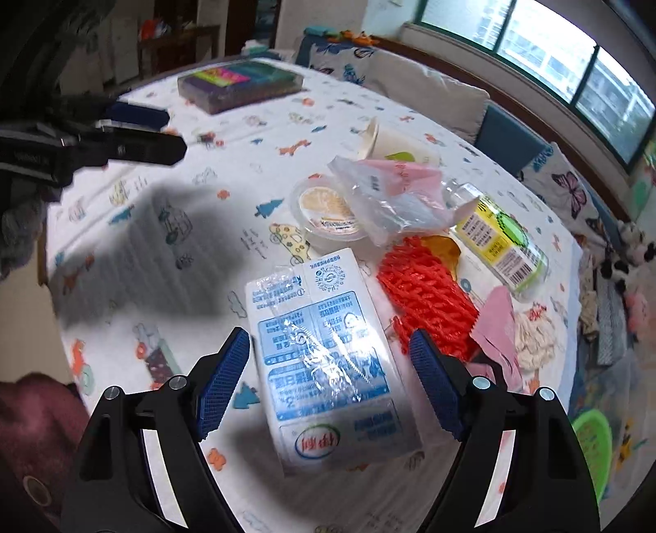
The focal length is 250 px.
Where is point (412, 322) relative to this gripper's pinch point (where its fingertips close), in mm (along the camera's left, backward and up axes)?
(-46, -8, 3)

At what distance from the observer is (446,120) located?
2.868ft

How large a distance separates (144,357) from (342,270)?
14.3 centimetres

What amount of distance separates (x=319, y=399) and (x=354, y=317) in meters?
0.040

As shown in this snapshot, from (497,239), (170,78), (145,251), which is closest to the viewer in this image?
(145,251)

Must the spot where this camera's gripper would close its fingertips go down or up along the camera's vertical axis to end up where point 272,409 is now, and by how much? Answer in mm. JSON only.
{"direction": "down", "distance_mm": 28}

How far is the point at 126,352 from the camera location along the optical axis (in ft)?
0.408

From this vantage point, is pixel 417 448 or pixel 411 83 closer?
pixel 417 448

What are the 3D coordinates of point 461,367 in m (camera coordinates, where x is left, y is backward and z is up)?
(-0.049, -0.080, -0.039)

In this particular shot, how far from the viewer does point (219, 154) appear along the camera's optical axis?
258mm

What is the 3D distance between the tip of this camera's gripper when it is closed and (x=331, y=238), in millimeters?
71

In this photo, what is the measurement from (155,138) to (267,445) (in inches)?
6.93

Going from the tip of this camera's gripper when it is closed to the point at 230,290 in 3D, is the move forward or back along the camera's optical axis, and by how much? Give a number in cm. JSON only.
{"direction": "forward", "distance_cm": 3.9}

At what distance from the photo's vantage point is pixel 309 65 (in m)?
1.142

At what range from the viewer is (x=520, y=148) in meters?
0.796

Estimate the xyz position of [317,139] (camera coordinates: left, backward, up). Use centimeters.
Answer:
(1.6, -30.7, 16.6)

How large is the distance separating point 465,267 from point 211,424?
0.783 feet

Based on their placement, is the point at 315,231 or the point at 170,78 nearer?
the point at 315,231

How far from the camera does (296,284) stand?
12.7 cm

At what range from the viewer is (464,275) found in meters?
0.216

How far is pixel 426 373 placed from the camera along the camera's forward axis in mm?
92

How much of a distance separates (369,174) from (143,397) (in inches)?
6.89

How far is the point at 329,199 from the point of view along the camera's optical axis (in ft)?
0.654

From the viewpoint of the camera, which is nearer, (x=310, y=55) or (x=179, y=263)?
(x=179, y=263)

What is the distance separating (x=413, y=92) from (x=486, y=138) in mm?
392

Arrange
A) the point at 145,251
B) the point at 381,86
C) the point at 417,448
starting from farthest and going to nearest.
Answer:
the point at 381,86, the point at 145,251, the point at 417,448

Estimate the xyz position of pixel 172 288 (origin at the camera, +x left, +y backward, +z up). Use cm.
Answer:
(11.5, -15.9, -1.7)
